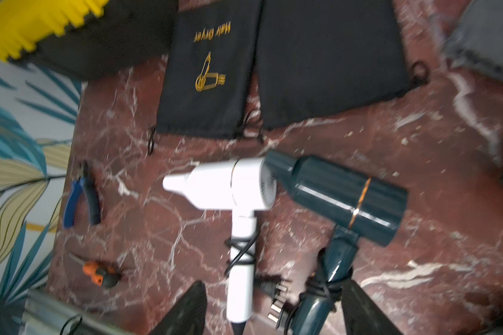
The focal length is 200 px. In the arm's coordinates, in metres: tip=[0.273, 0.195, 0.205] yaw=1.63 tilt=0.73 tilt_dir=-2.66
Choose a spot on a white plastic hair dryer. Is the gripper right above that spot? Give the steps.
White plastic hair dryer: pixel (226, 188)
Going straight down, the gripper lands at: (323, 242)
Offset right in the image ≈ -0.112 m
Offset up in the image ≈ 0.065 m
Image right, in the arm's axes = (cos(yaw), sin(yaw)) = (cos(1.63), sin(1.63)) = (-0.059, 0.998)
Image up, in the arm's axes = (-sin(yaw), cos(yaw)) = (-0.998, -0.059)
Move = offset right × image right + offset up × image up = -0.112 × (-0.059, 0.998) + 0.065 × (-0.998, -0.059) = (-0.058, -0.116) m
Target = tip + move = (0.273, 0.195) + (-0.058, -0.116) = (0.215, 0.079) m
Distance to move = √((-0.058)² + (-0.116)²) = 0.130 m
Lined up (within 0.02 m)? 0.130 ≥ 0.02, so no
